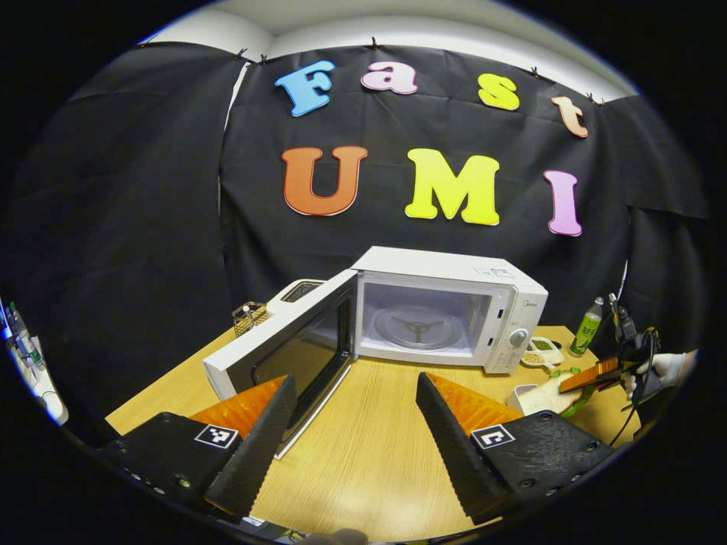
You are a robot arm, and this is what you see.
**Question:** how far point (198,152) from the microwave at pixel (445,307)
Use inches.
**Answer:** 42.3

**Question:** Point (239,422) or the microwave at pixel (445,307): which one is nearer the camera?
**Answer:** point (239,422)

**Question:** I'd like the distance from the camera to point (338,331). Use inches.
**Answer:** 19.0

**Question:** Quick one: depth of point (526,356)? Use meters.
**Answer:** 0.509

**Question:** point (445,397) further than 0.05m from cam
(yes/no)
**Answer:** yes

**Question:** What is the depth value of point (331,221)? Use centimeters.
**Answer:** 85.2

